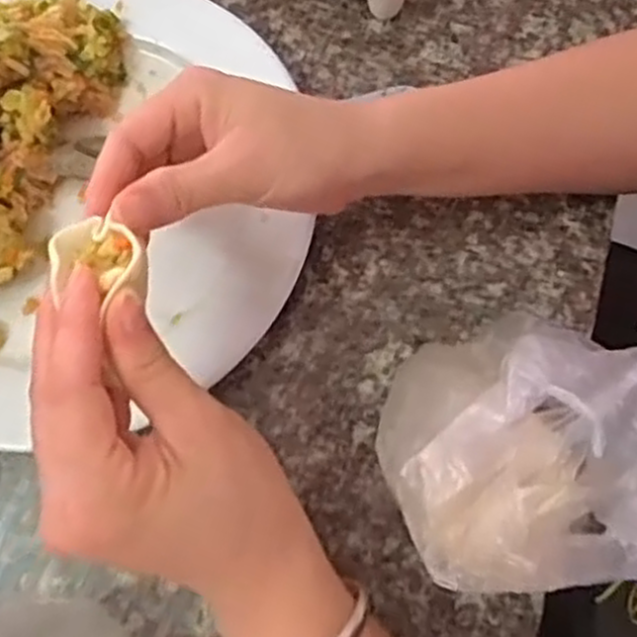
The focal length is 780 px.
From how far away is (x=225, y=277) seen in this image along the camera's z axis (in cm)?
38.2

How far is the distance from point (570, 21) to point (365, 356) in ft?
0.75

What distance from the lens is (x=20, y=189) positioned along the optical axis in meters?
0.38

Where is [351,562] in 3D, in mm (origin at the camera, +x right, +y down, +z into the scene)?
(14, 102, 381)

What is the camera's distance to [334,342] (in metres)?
0.40

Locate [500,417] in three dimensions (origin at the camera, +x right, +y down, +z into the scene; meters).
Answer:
(0.061, 0.030, 0.278)

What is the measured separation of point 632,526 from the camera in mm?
268

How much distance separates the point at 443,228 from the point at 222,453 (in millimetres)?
187

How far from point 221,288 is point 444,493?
15.9cm

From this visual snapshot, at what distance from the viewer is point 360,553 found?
1.252 ft

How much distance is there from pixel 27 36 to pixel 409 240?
0.22 metres

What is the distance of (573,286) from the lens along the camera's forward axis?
405mm

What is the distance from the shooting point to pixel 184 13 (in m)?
0.41

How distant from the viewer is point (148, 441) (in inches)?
11.12

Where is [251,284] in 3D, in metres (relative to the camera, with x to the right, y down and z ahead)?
(-0.032, -0.019, 0.383)

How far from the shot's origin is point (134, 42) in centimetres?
41.6
